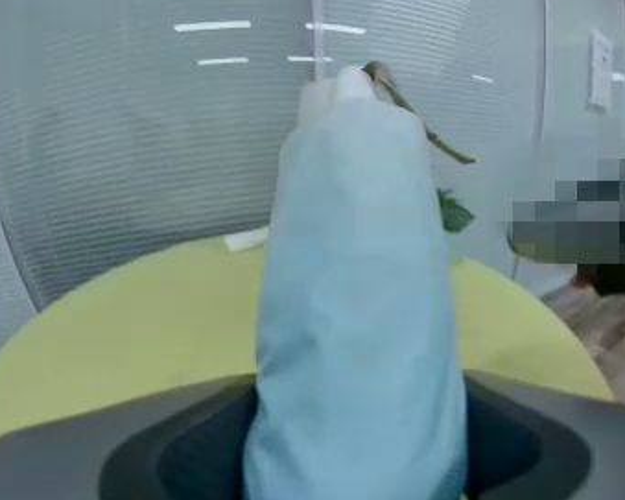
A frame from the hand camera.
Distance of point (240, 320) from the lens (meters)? Depth: 0.451 m.
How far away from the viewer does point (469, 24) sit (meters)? It's roughly 0.764 m from the lens.
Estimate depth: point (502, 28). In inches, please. Around 31.0 in.
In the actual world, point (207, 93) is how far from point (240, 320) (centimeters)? I get 63.7 cm.
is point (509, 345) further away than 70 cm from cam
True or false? False.
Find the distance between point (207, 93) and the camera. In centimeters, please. 70.5 cm.
